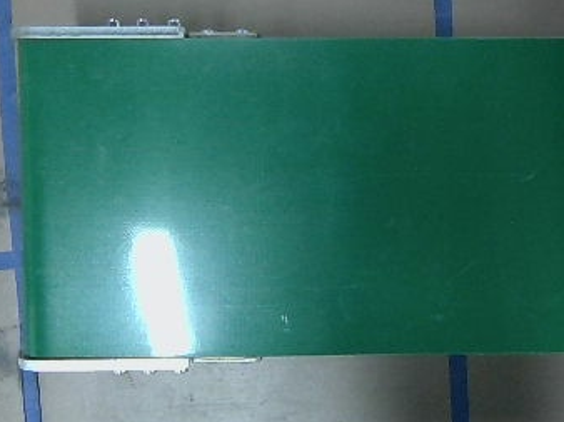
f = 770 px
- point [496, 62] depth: 36.2 cm
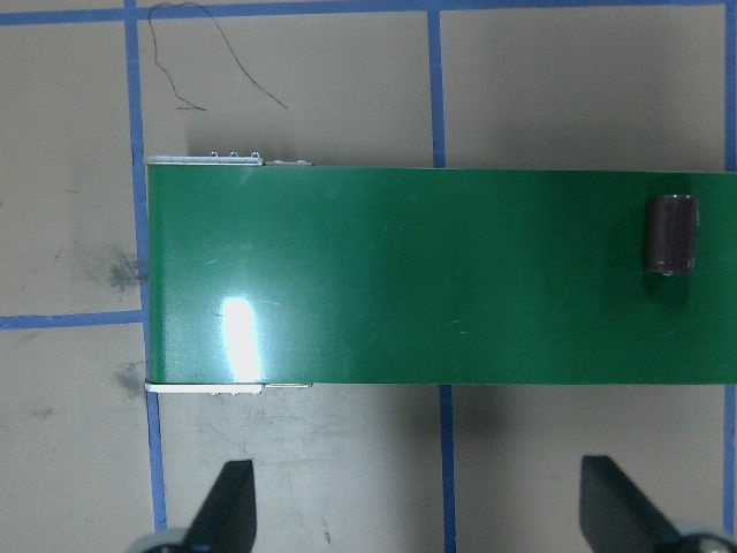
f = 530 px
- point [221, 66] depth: 42.9 cm
